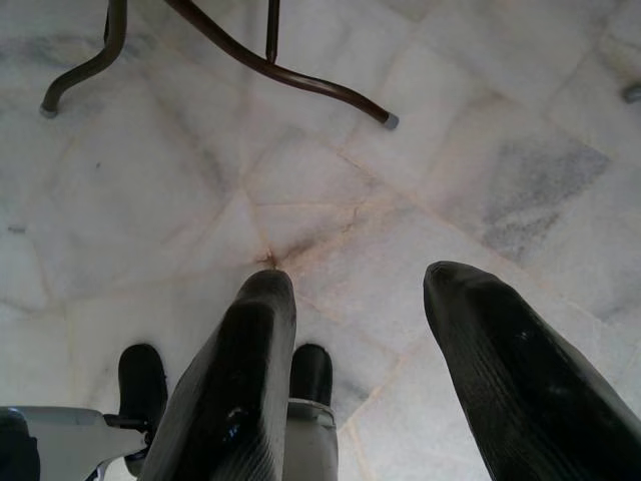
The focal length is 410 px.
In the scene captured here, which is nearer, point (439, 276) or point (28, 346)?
point (439, 276)

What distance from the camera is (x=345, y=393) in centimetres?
62.9

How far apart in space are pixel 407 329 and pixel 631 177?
46.0 cm

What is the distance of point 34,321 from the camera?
683 mm

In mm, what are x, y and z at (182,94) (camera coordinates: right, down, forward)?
(-262, -274, 765)

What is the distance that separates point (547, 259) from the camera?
2.162 ft

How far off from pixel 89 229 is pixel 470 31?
79.4 centimetres

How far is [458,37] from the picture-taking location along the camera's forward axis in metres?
0.76

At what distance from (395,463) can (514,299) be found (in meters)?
0.62

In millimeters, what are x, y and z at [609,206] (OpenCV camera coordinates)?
(481, -54, 671)

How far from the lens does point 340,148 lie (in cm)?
71.4

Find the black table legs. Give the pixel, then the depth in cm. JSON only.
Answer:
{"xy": [269, 60], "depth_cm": 60.6}

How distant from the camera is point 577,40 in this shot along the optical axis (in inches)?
30.24

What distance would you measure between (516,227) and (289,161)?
1.312 ft

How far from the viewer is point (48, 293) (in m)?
0.69

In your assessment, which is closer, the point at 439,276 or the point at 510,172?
the point at 439,276

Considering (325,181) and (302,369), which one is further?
(325,181)

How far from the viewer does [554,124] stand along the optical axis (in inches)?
27.86
